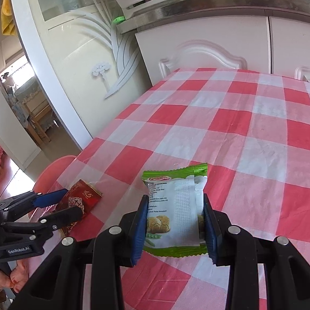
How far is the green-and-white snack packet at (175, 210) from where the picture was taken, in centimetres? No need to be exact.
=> ~10 centimetres.
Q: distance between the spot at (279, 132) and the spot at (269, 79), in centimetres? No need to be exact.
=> ~18 centimetres.
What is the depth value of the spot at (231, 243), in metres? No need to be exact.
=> ~0.07 metres.
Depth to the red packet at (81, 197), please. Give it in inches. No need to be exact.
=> ~8 inches.
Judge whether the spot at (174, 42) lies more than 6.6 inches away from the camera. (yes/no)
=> Yes.
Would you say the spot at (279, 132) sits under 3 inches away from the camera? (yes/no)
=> No.
